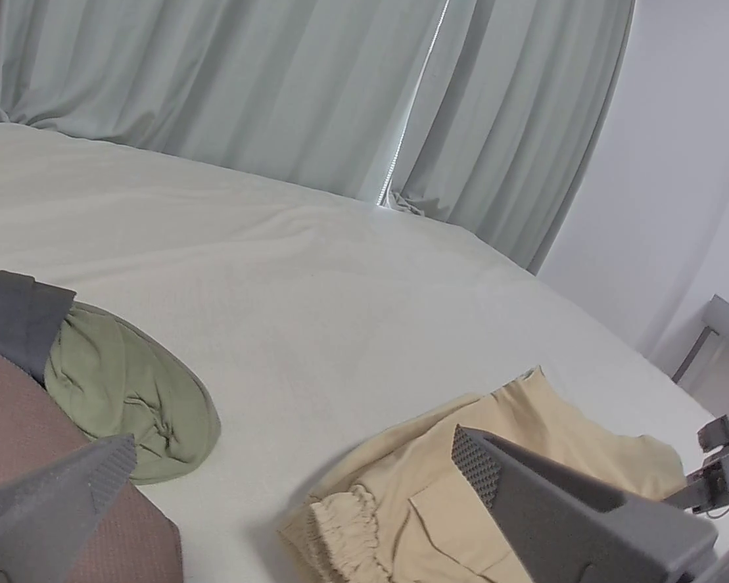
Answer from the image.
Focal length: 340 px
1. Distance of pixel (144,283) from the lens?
0.312 m
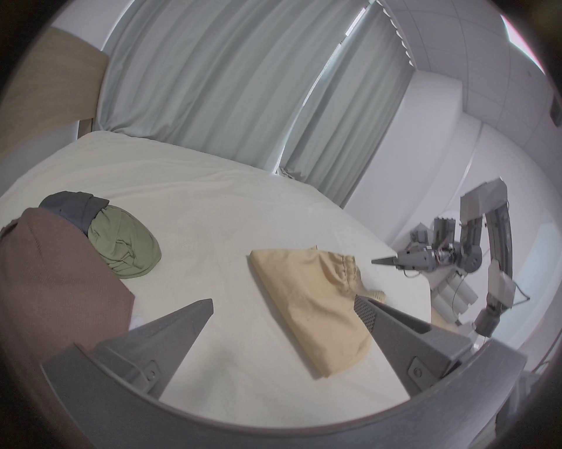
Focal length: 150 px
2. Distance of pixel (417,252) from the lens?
0.276 m
